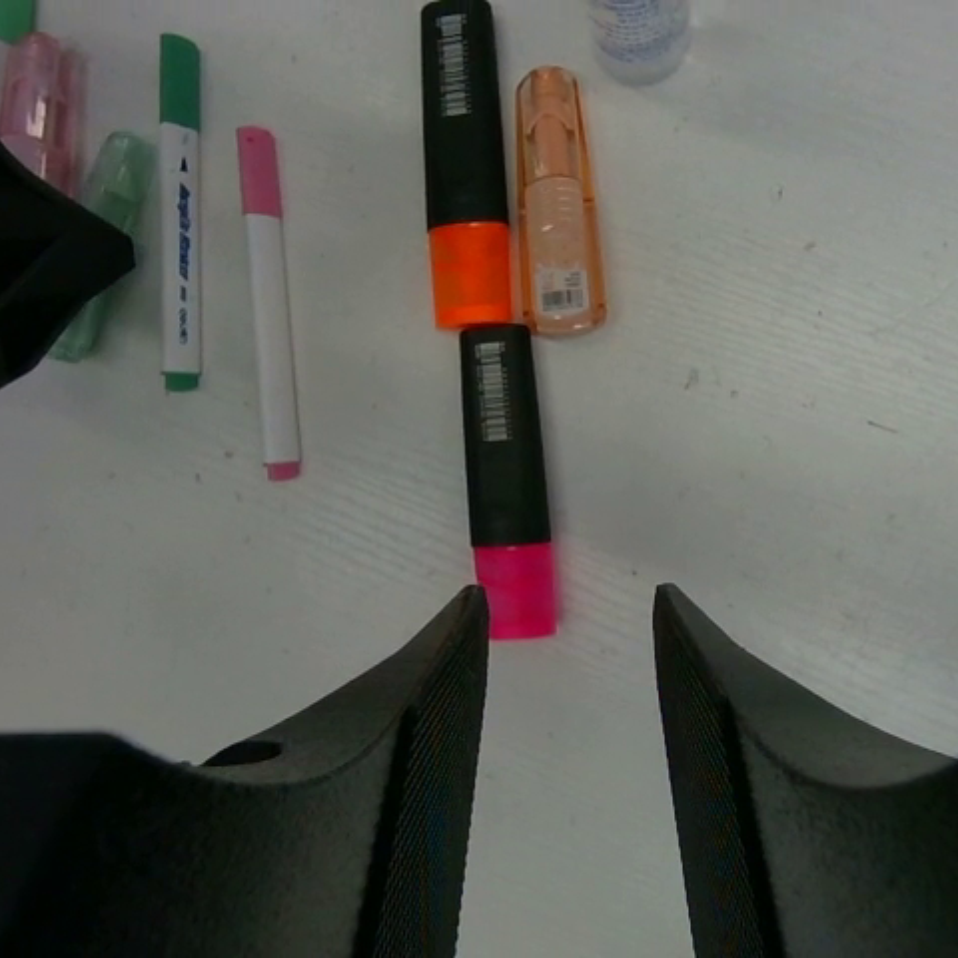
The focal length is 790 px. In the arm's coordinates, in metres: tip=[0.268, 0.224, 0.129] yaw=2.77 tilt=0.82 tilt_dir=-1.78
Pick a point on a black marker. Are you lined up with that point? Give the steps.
Black marker: pixel (497, 428)
Where the gripper would land, going straight down: (638, 517)
Offset right in the picture ≈ -0.044 m
Offset up in the picture ≈ 0.030 m
Picture right, in the arm's axes = (cos(yaw), sin(yaw)) = (cos(2.77), sin(2.77)) = (-0.932, 0.363)
Picture up, in the arm's axes = (-sin(yaw), cos(yaw)) = (-0.363, -0.932)
Move = offset right · picture right + offset up · picture up = -0.044 · (-0.932, 0.363) + 0.030 · (-0.363, -0.932) = (0.030, -0.044) m
Target = tip + move = (0.268, 0.224) + (0.030, -0.044) = (0.298, 0.180) m
Length of the move = √(0.030² + (-0.044)²) = 0.053 m
Lined up (within 0.02 m)? 0.053 ≥ 0.02, so no
